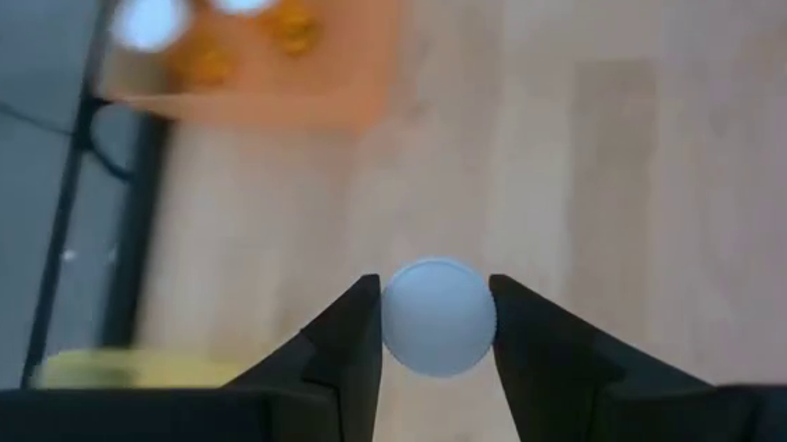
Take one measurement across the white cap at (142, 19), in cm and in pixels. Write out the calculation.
True size ≈ 5.0 cm
Endpoints: (113, 19), (190, 19)
Apparent size = 190 - 113 = 77 px
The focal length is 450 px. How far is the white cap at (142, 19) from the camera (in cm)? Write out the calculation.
Distance = focal length · true size / apparent size = 450 · 5.0 / 77 = 29.2 cm
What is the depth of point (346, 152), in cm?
31.2
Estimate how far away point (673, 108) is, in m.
0.265
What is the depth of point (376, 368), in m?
0.091
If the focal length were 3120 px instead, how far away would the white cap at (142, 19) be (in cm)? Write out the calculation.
Distance = focal length · true size / apparent size = 3120 · 5.0 / 77 = 202.6 cm
